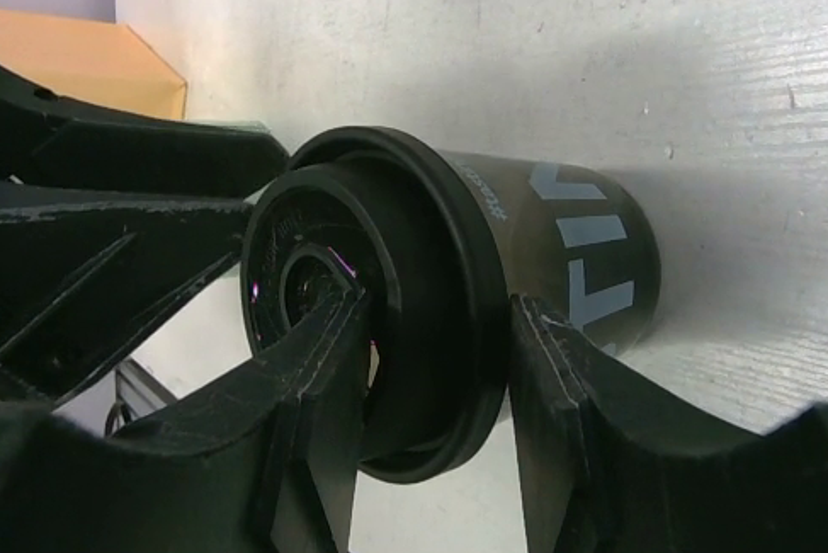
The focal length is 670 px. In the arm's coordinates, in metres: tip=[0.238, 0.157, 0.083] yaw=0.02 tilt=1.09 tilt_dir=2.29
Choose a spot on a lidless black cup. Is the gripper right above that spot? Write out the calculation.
Lidless black cup: at (444, 232)
Going straight down, the gripper lands at: (604, 245)
Offset right in the picture ≈ 0.006 m, after correcting for the viewing angle (in raw pixels, the point is left of the landing spot)
Offset up in the picture ≈ 0.012 m
Picture right, in the arm's axes = (cos(yaw), sin(yaw)) = (cos(0.02), sin(0.02)) = (1.000, 0.020)
Picture up, in the arm's axes = (-sin(yaw), cos(yaw)) = (-0.020, 1.000)
Move = offset right · picture right + offset up · picture up = 0.006 · (1.000, 0.020) + 0.012 · (-0.020, 1.000) = (0.006, 0.012) m
Goal = tip + move = (0.238, 0.157) + (0.006, 0.012) = (0.244, 0.169) m
Distance to move = √(0.006² + 0.012²) = 0.013 m
Lined up (within 0.02 m)? 0.013 < 0.02, so yes
